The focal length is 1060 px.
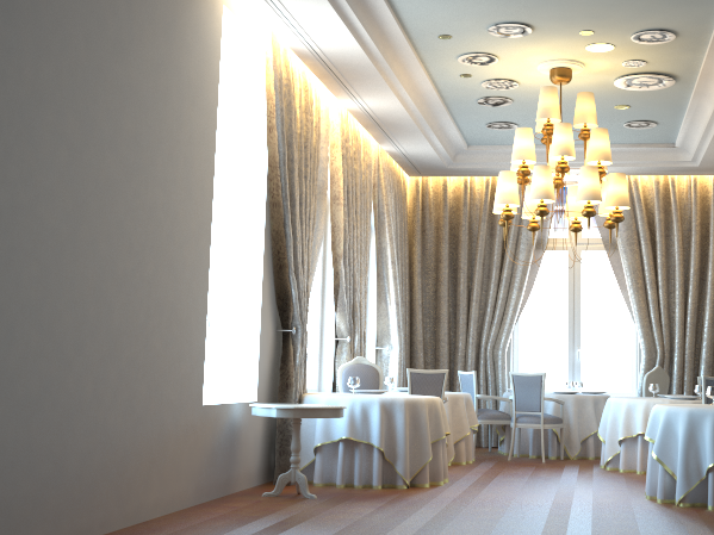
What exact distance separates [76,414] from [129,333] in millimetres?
830

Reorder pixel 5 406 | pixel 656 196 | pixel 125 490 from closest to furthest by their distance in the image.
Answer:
pixel 5 406 → pixel 125 490 → pixel 656 196

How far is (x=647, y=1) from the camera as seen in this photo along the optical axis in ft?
29.5

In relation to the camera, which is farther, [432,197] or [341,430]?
[432,197]

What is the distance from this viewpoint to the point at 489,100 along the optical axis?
12.5 metres

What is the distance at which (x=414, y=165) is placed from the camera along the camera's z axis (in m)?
15.3

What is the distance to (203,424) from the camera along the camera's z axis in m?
8.50

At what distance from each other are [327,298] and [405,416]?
3.06 meters

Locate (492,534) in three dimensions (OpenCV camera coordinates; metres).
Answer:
(0.91, 1.79, 7.12)

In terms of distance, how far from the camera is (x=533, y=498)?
363 inches

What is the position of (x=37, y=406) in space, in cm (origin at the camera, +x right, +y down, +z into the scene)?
(-177, 77, 603)

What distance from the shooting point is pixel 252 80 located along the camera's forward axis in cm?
1014

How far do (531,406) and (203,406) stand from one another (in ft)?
19.2

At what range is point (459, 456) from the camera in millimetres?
12594

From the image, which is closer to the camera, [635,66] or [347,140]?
[635,66]

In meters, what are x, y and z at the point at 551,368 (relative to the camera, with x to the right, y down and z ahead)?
(4.11, 2.14, 22.23)

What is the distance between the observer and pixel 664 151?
48.0 feet

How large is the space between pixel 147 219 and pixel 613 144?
29.2 feet

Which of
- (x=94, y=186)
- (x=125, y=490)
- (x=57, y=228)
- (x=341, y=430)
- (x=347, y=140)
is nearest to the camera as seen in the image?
(x=57, y=228)

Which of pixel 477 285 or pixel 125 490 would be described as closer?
pixel 125 490

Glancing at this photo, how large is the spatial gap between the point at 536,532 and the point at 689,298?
872 centimetres

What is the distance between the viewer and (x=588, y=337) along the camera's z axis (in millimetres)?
22123

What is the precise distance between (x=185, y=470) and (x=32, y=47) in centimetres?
358
